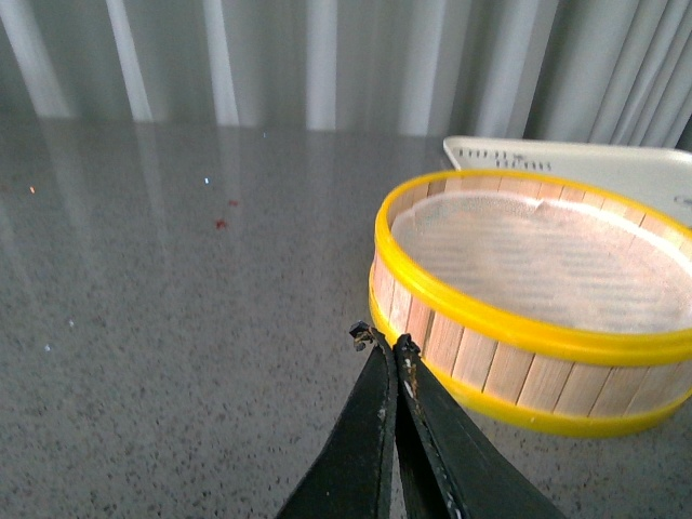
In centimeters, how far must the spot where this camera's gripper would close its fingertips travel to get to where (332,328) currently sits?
19.3

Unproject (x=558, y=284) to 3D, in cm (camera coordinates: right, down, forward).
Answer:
(14.8, 1.3, 29.8)

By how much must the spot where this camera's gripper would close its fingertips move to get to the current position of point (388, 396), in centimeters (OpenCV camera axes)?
(-0.1, 0.2, -2.3)

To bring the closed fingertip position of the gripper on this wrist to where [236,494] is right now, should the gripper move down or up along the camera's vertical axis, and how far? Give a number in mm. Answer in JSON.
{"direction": "down", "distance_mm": 82}

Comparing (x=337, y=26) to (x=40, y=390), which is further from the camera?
(x=337, y=26)

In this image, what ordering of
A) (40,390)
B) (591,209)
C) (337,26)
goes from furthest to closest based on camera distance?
(337,26), (591,209), (40,390)

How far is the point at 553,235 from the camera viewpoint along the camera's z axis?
356mm

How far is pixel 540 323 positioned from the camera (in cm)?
20.1

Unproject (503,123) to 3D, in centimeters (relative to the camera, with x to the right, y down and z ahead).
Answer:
(25.1, -22.5, 68.1)

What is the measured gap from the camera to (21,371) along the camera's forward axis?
0.248 m

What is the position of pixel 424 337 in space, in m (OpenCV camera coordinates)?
(0.044, 0.040, 0.240)

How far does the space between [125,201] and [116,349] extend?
0.227 metres

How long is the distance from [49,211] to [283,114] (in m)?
0.392

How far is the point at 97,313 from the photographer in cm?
29.3

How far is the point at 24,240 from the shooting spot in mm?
369

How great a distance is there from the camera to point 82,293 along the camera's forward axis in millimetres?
311

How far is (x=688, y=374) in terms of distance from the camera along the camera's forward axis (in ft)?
0.695

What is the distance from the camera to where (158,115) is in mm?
686

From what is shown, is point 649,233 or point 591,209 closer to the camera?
point 649,233

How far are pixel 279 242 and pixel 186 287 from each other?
9.3cm

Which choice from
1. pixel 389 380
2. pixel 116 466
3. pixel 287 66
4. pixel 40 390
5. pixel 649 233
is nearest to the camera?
pixel 389 380

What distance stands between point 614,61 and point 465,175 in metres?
0.446

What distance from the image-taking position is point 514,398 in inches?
8.73

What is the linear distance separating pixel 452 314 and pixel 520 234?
0.566 feet

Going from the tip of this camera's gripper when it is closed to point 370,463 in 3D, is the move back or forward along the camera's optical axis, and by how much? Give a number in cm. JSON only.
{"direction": "back", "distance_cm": 3.8}

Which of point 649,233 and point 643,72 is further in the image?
point 643,72

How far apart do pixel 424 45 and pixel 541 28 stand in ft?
0.535
